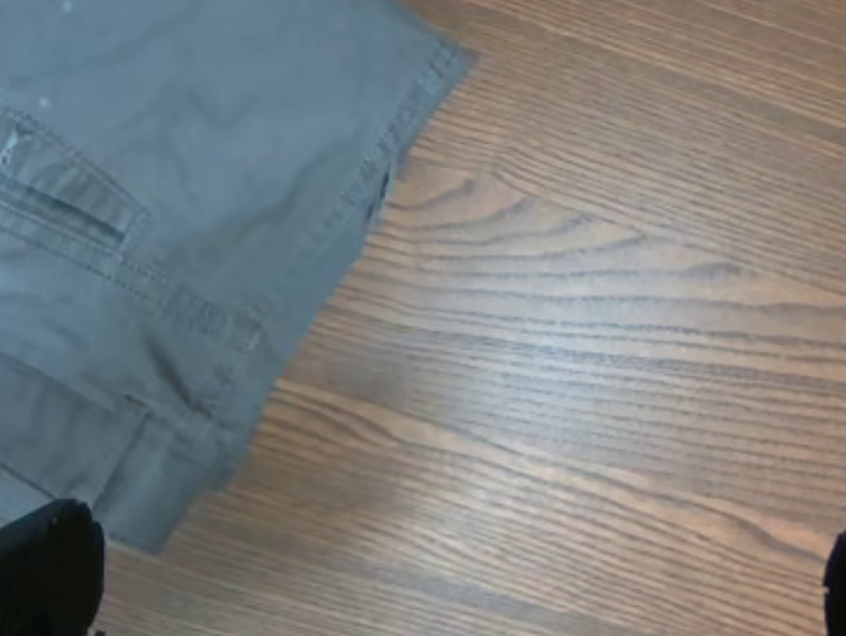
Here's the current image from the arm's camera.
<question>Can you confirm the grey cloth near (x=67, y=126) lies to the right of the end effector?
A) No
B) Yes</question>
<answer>A) No</answer>
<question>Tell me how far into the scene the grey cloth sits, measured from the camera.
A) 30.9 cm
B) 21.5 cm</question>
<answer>A) 30.9 cm</answer>
